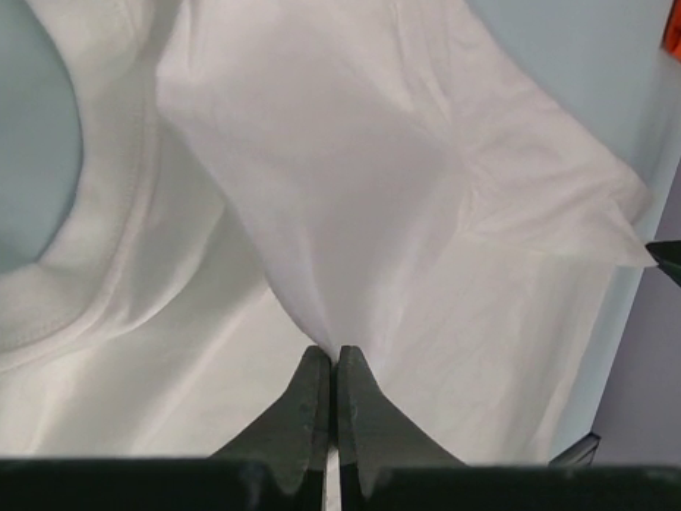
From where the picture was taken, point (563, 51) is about 41.1 centimetres away.
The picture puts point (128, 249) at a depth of 19.8 centimetres.
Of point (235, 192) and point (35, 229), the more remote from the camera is point (235, 192).
